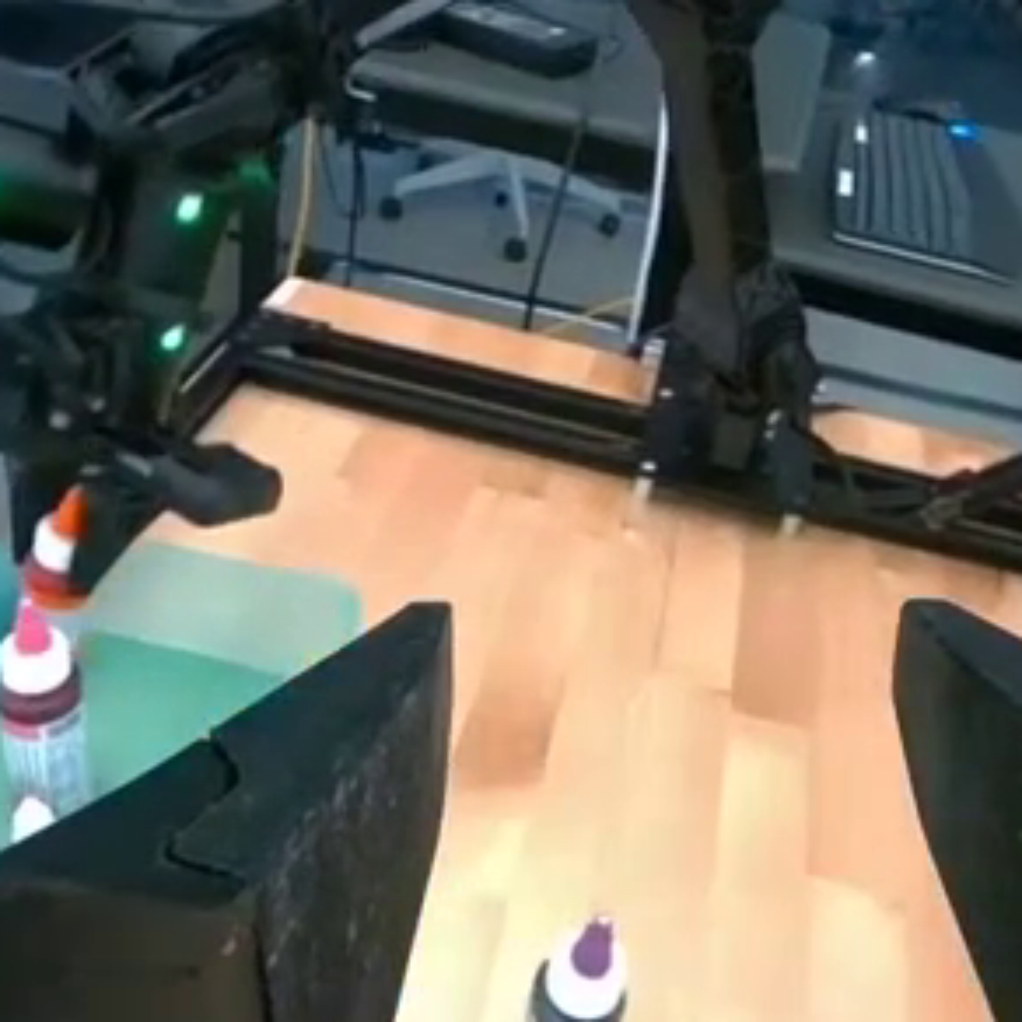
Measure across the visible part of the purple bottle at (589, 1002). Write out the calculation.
Actual size ~ 3.2 cm
Edge pixels: (533, 987), (621, 1011)
Size in the image = sqrt((621 - 533)**2 + (1011 - 987)**2) = 91 px
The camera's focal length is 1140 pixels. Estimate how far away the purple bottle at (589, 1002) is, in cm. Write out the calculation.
Depth = focal length * actual size / size in the image = 1140 * 3.2 / 91 = 40.1 cm
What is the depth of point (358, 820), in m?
0.074
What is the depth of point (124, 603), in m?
0.610
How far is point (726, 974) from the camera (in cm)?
51.2
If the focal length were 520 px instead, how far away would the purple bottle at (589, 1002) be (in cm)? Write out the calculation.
Depth = focal length * actual size / size in the image = 520 * 3.2 / 91 = 18.3 cm
